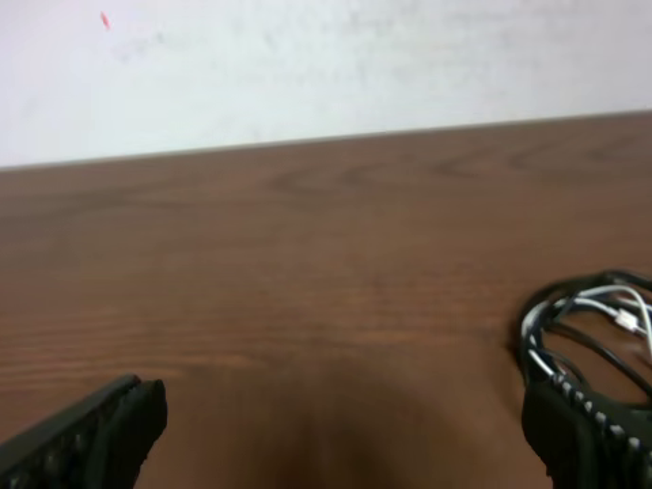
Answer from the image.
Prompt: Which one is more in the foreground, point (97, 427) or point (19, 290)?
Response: point (97, 427)

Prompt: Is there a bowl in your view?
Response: No, there is no bowl in view.

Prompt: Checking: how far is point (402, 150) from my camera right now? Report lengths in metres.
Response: 0.571

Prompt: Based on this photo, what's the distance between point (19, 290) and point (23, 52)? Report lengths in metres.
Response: 0.281

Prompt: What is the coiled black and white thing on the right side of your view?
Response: It is a bundle of cables.

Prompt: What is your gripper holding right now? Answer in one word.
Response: Nothing.

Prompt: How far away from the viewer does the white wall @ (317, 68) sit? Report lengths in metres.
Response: 0.544

